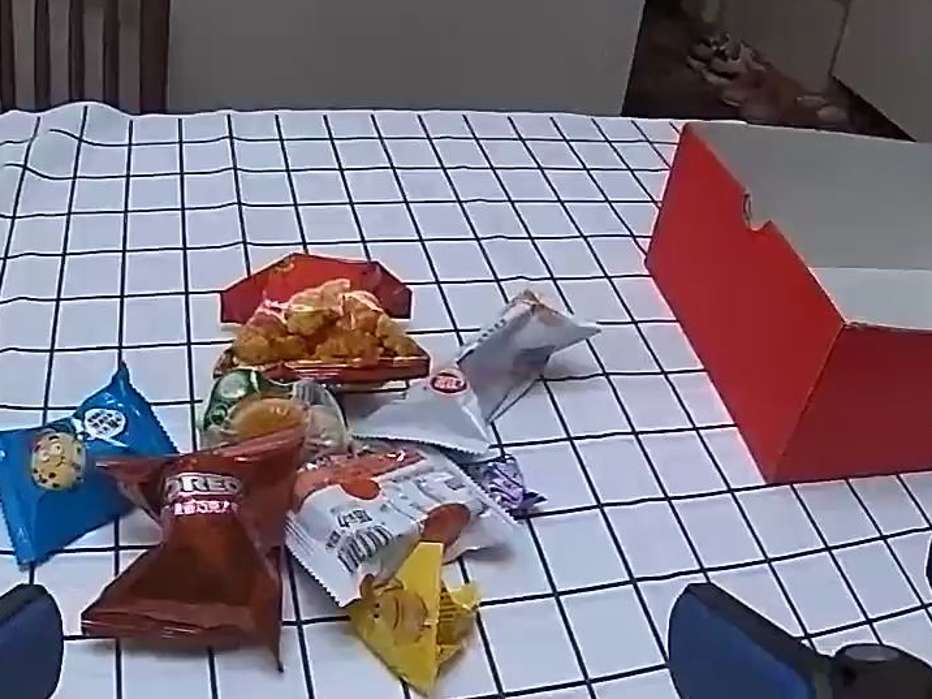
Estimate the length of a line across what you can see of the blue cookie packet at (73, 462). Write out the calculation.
Actual size ≈ 5.2 cm
Opposite edges: (51, 423), (107, 523)
Size in the image = √((107 - 51)² + (523 - 423)²) = 115 px
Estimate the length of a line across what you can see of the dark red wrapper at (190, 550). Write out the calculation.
Actual size ≈ 7.8 cm
Opposite edges: (180, 644), (201, 452)
Size in the image = √((201 - 180)² + (644 - 452)²) = 193 px
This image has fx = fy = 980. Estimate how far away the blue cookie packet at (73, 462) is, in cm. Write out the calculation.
Depth = focal length · actual size / size in the image = 980 · 5.2 / 115 = 44.3 cm
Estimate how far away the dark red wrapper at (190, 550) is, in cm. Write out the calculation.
Depth = focal length · actual size / size in the image = 980 · 7.8 / 193 = 39.6 cm
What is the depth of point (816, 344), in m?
0.447
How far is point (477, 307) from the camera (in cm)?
60.3
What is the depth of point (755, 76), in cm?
292.8
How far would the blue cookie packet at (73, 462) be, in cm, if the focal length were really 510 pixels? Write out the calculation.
Depth = focal length · actual size / size in the image = 510 · 5.2 / 115 = 23.1 cm
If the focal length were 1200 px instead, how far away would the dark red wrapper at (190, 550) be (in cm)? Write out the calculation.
Depth = focal length · actual size / size in the image = 1200 · 7.8 / 193 = 48.5 cm
